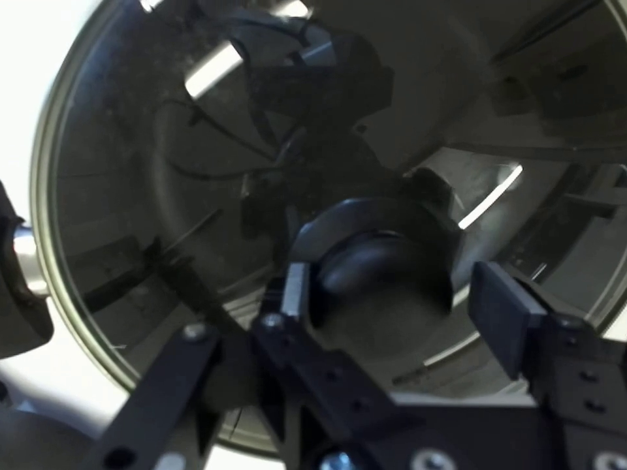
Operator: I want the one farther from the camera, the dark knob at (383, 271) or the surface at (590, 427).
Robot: I'd go with the dark knob at (383, 271).
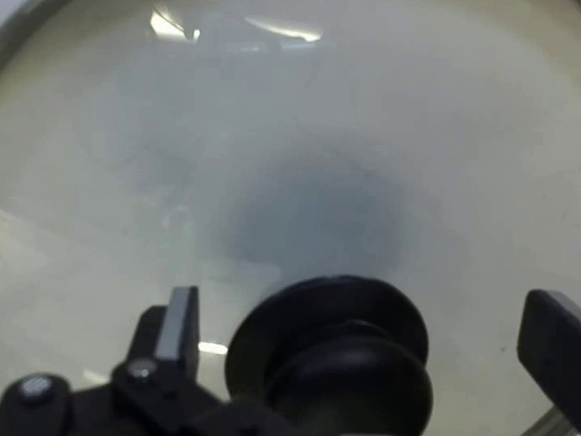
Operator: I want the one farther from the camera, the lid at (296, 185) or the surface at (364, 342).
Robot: I'd go with the lid at (296, 185).
